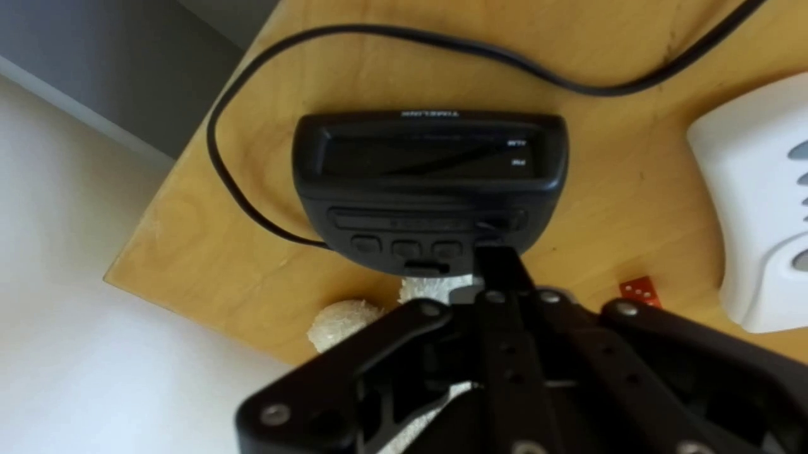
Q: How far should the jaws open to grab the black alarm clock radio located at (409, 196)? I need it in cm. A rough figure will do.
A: 7 centimetres.
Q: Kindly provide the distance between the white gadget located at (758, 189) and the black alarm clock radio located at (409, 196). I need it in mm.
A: 119 millimetres.
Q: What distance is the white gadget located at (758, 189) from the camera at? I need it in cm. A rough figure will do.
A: 16 centimetres.
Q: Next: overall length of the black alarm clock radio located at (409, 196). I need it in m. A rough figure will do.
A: 0.09 metres.
